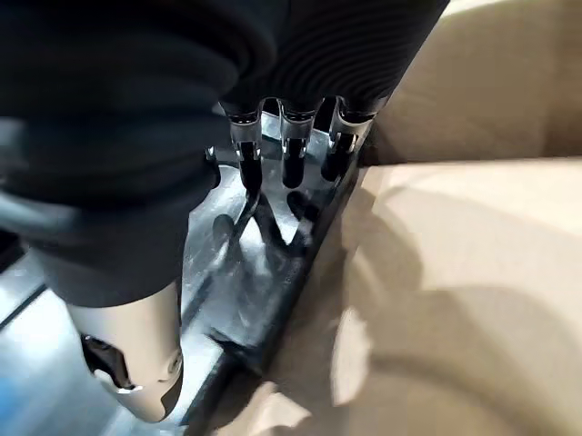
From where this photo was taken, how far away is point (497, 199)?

About 11.0 cm.

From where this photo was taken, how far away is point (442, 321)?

About 9.3 cm.

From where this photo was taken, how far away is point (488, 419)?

About 7.2 cm.

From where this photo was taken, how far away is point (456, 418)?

About 7.5 cm.

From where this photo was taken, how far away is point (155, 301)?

About 6.9 cm.

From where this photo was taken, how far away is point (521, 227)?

About 9.9 cm.

